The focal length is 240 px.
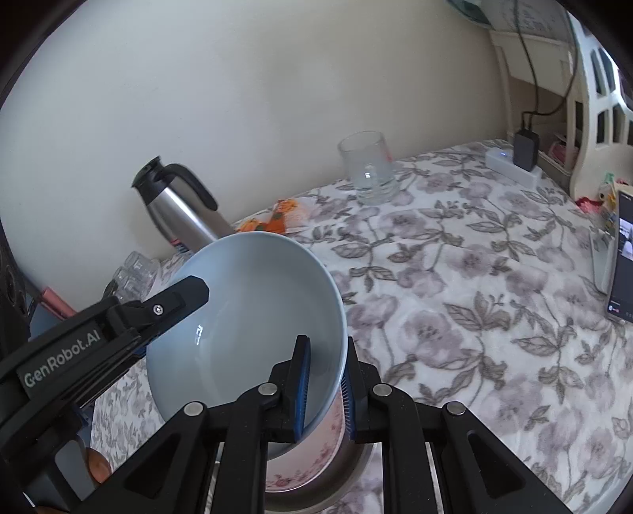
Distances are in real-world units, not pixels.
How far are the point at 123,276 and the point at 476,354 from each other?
0.876m

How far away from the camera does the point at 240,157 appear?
1.595 ft

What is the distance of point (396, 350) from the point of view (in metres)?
0.255

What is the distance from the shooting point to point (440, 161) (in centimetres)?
41.4

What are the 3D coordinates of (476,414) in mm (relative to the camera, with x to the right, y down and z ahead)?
(154, 135, 176)

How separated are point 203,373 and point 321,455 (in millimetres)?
139

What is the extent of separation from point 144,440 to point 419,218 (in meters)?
0.649

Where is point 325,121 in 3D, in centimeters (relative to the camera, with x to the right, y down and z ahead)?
(1.0, -33.3, 43.9)

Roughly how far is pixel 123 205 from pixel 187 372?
0.705 meters

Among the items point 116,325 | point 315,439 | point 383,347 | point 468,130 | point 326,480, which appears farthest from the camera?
point 468,130

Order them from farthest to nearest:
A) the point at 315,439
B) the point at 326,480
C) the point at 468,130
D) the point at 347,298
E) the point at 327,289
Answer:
the point at 468,130
the point at 347,298
the point at 315,439
the point at 326,480
the point at 327,289

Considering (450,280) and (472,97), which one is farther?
(472,97)

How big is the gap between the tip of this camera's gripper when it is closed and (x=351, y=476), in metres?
0.130

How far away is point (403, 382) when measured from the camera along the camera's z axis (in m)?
0.231

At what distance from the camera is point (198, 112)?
1.270 ft

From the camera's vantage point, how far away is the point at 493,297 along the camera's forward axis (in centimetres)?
23.4

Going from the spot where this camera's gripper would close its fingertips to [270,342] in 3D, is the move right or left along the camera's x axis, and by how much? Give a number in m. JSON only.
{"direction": "left", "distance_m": 0.031}

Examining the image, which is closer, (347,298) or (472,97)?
(347,298)

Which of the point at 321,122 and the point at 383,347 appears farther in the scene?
the point at 321,122

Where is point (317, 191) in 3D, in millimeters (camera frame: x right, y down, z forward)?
(-7, -191, 511)

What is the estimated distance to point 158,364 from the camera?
0.373 ft

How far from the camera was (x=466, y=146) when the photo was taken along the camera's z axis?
411 mm

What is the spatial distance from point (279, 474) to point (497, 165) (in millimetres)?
569

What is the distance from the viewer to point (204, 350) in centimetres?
14.0

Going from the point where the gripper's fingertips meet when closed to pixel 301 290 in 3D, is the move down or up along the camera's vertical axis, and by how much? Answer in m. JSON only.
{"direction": "up", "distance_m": 0.031}

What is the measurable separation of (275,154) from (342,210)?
0.710ft

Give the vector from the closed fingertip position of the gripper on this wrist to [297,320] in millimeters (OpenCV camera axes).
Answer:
(-14, -14, 0)
